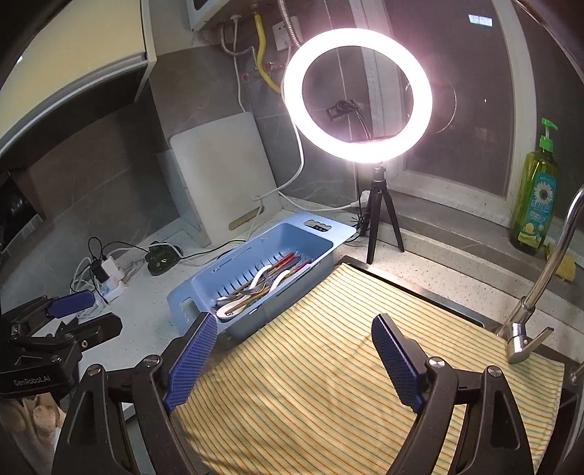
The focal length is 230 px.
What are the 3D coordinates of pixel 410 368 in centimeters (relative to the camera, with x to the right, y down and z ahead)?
(4.4, 4.3, 6.9)

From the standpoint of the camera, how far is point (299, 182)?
2.167 ft

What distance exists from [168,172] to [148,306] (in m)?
0.42

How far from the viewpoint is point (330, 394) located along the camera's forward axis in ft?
0.84

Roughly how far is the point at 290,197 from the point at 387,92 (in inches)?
17.72

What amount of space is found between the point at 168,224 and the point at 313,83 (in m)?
0.71

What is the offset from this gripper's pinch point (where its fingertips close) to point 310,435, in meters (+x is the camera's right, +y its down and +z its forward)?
(0.019, 0.187, 0.084)

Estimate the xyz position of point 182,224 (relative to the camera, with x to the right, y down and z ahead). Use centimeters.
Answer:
(-43.5, -11.6, 80.7)

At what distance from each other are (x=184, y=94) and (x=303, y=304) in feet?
2.02

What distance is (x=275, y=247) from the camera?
1.792 feet

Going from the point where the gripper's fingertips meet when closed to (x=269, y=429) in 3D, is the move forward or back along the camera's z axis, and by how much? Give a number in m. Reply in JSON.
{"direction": "forward", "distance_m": 0.096}

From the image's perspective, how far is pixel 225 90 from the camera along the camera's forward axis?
0.52m

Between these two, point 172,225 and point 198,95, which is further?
point 172,225

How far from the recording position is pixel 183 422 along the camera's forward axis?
0.779 ft

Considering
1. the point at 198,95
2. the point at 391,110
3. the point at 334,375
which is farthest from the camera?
the point at 198,95

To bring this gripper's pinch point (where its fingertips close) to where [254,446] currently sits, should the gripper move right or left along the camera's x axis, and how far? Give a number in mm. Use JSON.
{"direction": "left", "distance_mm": 51}

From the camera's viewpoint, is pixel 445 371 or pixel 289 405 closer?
pixel 445 371

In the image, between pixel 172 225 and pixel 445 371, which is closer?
pixel 445 371

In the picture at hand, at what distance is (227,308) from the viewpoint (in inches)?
16.69

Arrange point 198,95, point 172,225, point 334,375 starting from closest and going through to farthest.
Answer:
1. point 334,375
2. point 198,95
3. point 172,225

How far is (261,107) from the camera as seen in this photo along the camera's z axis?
1.879ft

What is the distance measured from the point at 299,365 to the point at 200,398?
0.16 m

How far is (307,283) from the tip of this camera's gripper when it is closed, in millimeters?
281

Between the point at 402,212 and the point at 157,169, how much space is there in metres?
0.81

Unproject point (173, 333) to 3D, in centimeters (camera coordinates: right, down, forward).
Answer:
(-26.2, 17.2, 42.1)

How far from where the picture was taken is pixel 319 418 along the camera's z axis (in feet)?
0.76

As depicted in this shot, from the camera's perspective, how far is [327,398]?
25.3 centimetres
